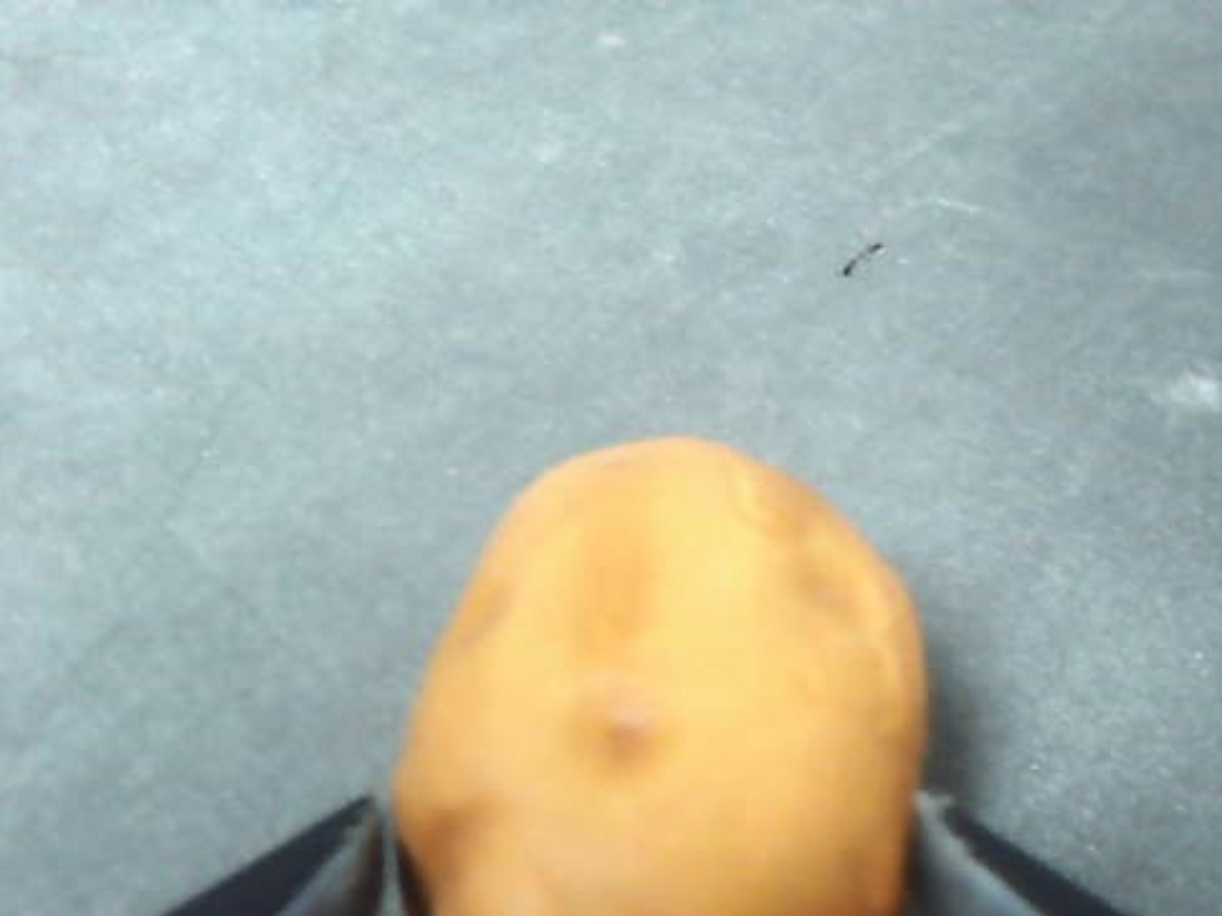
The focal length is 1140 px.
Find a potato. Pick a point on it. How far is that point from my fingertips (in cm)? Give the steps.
Where the fingertips would meet: at (664, 823), depth ≈ 13.4 cm
Potato: at (659, 773), depth ≈ 11.0 cm
Ahead = object depth − fingertip depth = 11.0 − 13.4 = -2.4 cm
Right of the fingertips ≈ 0.0 cm
Down from the fingertips ≈ -1.0 cm
Total distance = √(ahead² + right² + down²) = √((-2.4)² + 0.0² + (-1.0)²) = 2.6 cm
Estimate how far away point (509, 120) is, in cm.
28.9
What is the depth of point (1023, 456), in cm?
21.0
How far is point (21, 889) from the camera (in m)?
0.161
